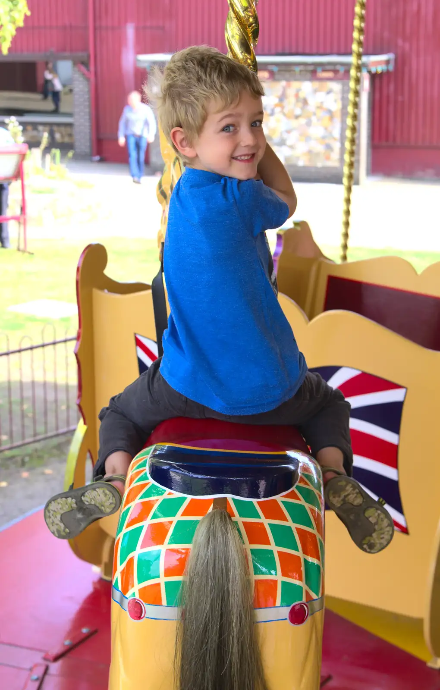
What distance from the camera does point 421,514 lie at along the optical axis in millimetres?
2295

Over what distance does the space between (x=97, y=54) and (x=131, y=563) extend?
14298 mm

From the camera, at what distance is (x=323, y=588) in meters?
1.27

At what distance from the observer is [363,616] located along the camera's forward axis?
2.54m

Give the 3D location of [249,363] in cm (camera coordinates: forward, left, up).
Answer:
(140, -5, -3)

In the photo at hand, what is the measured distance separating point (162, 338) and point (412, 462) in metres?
0.99

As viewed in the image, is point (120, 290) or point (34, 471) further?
point (34, 471)

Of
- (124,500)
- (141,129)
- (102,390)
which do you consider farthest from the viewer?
(141,129)

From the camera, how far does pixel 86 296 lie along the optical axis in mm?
2625

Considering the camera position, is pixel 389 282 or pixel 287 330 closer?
pixel 287 330

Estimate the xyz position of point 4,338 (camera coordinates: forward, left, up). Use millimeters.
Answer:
(6902, 1848, 54)

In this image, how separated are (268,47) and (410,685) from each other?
1297 centimetres

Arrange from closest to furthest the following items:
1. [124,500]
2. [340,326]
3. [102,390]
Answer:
1. [124,500]
2. [340,326]
3. [102,390]

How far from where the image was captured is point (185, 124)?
4.43 feet

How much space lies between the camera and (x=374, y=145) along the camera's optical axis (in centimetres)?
1327

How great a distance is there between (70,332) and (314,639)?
233 inches

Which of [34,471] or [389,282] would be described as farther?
[34,471]

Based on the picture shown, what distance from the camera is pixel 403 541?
2.34 metres

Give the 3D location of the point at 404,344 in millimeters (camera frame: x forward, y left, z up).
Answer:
(2189, -503, 1)

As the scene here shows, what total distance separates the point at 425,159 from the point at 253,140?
492 inches

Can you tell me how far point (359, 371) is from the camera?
89.7 inches

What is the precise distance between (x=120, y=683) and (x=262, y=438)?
47 centimetres

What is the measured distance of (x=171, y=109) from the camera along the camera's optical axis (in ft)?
4.47
